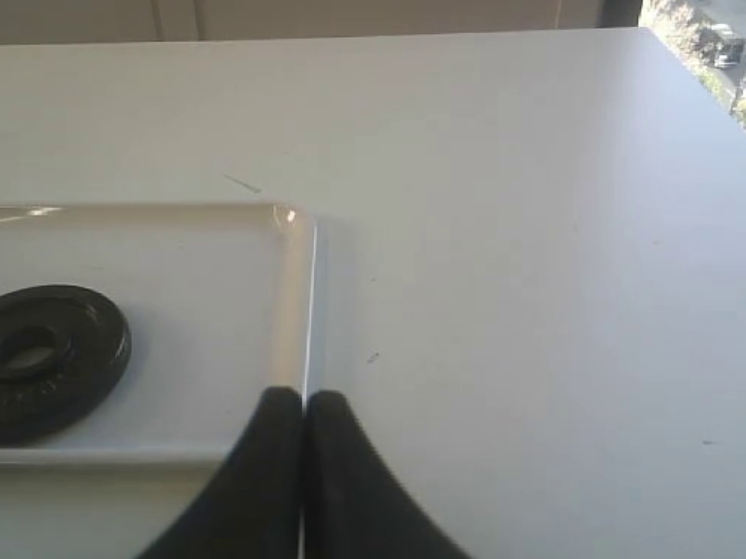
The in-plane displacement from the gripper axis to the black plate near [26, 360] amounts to 13.4 cm left and 11.0 cm down.
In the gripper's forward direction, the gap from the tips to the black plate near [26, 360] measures 22.3 cm.
